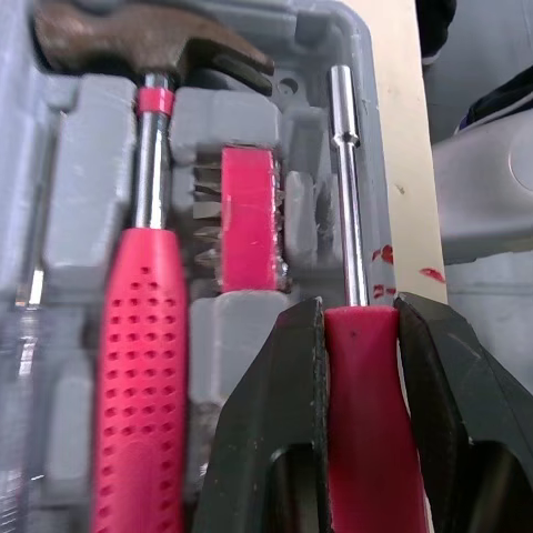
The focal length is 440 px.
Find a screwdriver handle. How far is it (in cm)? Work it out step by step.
Location: (138, 466)
Edges: (98, 380), (186, 382)
Size in the image = sqrt((186 - 98)**2 + (382 - 380)**2) = 88 px
Actual size ~ 2.2 cm
Distance from the camera = focal length * actual size / size in the image = 440 * 2.2 / 88 = 11.0 cm
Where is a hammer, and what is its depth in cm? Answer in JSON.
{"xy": [163, 43], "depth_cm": 13.8}
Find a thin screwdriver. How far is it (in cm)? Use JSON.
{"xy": [373, 460], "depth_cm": 8.1}
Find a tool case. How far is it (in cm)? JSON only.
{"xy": [42, 127], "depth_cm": 12.9}
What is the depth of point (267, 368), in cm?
7.2
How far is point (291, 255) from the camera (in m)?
0.131
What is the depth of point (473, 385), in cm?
6.6
